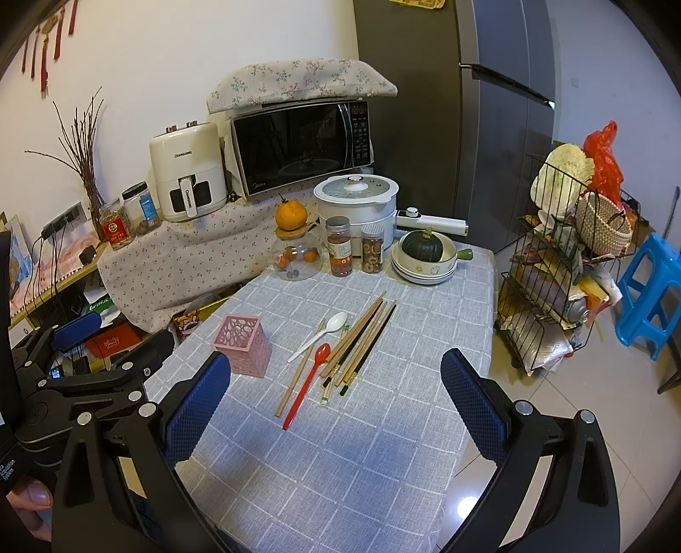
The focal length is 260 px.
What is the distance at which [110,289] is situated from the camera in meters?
0.631

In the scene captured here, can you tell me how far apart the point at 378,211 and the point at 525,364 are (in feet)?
2.028

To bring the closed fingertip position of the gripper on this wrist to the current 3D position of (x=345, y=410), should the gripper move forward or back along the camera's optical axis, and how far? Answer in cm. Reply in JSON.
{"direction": "forward", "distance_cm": 27.7}

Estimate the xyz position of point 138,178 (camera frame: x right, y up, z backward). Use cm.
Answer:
(-77.0, 40.2, -74.7)

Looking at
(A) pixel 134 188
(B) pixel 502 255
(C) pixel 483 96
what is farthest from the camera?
(B) pixel 502 255

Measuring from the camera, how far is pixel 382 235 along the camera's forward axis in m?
0.626

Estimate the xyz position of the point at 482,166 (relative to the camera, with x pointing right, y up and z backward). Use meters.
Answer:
(0.472, 0.372, -0.695)

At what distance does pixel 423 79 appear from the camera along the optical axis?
66.3 centimetres

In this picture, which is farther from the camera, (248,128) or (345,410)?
(248,128)

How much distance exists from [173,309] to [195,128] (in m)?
0.598

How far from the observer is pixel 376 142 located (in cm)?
103.6

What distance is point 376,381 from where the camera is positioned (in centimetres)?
44.4

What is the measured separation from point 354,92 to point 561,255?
739 millimetres

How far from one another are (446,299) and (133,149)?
1.166 metres

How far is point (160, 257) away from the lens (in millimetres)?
706

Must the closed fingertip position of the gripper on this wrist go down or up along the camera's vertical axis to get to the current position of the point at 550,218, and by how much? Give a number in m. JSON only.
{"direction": "up", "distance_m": 0.188}

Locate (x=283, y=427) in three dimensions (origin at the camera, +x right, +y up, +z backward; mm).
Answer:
(-88, -244, -384)

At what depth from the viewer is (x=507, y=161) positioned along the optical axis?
0.759 meters

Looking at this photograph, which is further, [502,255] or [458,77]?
[502,255]

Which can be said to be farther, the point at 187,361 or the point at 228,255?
the point at 228,255

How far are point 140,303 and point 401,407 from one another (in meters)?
0.860

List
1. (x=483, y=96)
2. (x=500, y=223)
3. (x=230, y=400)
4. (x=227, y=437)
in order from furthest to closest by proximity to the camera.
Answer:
(x=500, y=223), (x=483, y=96), (x=230, y=400), (x=227, y=437)

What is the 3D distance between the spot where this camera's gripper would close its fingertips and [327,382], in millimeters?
344

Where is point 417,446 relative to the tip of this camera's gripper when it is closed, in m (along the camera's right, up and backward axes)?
(0.128, -0.223, -0.211)

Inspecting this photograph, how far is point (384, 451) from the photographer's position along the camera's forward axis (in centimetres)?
34.2

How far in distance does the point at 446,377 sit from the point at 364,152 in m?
0.873

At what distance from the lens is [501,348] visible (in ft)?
2.398
